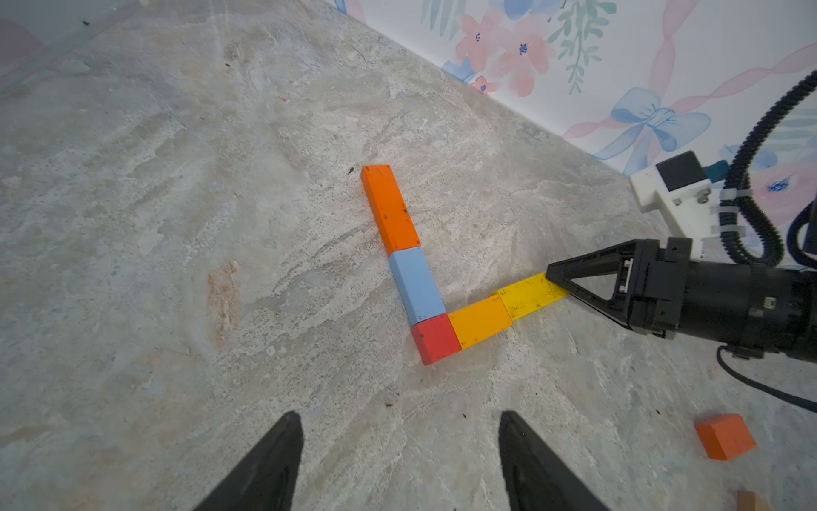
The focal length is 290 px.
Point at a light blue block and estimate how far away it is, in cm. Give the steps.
Location: (421, 297)
Opposite edges: (405, 249), (428, 318)
Size in the image = √((428 − 405)² + (318 − 249)²) = 73 px
Real size ≈ 5.9 cm
Depth = focal length × real size ÷ size in the image = 290 × 5.9 ÷ 73 = 23.4 cm
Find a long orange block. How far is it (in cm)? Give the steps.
Location: (389, 210)
Opposite edges: (372, 165), (404, 249)
Size in the image = √((404 − 372)² + (249 − 165)²) = 90 px
Real size ≈ 8.6 cm
Depth = focal length × real size ÷ size in the image = 290 × 8.6 ÷ 90 = 27.7 cm
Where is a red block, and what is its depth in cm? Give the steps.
Location: (435, 337)
Opposite edges: (417, 346), (454, 330)
Size in the image = √((454 − 417)² + (346 − 330)²) = 40 px
Real size ≈ 3.3 cm
Depth = focal length × real size ÷ size in the image = 290 × 3.3 ÷ 40 = 23.9 cm
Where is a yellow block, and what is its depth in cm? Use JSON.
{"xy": [483, 318], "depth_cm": 24.9}
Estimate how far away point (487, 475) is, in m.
0.210
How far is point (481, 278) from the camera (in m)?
0.286
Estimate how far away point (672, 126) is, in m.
0.447
